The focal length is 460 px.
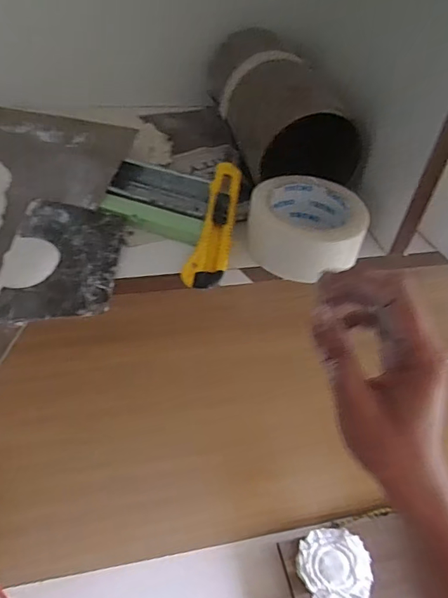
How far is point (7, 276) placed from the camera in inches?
15.21

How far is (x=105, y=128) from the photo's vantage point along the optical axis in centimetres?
51.4

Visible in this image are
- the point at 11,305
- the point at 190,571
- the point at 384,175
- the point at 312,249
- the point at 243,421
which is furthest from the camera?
the point at 190,571

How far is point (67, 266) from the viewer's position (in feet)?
1.322

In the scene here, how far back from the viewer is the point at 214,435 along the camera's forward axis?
1.035m

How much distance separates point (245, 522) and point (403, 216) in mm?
902

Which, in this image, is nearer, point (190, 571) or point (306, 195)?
point (306, 195)

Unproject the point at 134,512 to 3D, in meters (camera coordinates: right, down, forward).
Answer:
(-0.209, 0.501, 1.083)

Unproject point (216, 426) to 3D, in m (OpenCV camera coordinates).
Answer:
(-0.018, 0.283, 1.025)

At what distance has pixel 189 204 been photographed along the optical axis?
0.478m

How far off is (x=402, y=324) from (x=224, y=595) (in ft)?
3.795

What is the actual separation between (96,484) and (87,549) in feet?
0.512

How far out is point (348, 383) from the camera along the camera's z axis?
0.922 feet

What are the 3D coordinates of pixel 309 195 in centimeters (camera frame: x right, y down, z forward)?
(8.7, -10.4, 46.7)

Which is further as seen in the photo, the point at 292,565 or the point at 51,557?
the point at 292,565

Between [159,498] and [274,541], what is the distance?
0.370 meters

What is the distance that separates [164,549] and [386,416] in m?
1.015

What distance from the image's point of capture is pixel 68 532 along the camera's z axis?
1.051m

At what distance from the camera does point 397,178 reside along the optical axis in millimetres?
434

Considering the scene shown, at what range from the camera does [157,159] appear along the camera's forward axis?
21.44 inches

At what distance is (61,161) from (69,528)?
89.5cm

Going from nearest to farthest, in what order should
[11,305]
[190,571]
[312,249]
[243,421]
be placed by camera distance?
[11,305], [312,249], [243,421], [190,571]

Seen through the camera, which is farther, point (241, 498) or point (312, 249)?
point (241, 498)
